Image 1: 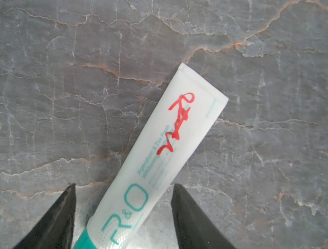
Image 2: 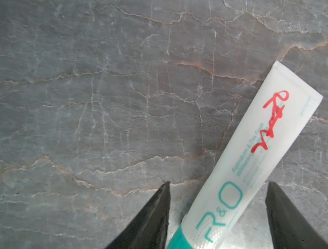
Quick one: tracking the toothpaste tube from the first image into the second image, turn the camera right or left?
right

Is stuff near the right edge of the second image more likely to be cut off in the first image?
no

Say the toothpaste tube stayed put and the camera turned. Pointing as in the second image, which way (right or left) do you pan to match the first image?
right

